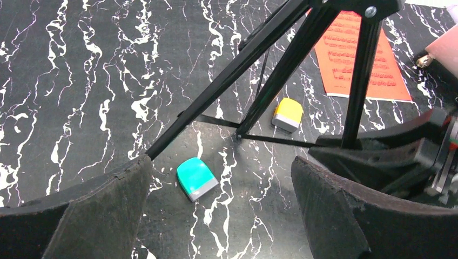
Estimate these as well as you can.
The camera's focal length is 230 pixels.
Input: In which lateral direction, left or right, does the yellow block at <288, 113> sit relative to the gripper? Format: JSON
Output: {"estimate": "right"}
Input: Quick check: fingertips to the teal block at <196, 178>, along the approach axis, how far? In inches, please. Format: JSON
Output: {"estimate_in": 2.9}
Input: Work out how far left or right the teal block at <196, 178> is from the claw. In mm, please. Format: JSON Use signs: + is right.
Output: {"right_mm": -36}
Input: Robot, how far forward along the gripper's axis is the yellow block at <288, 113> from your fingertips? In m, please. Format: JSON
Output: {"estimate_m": 0.193}
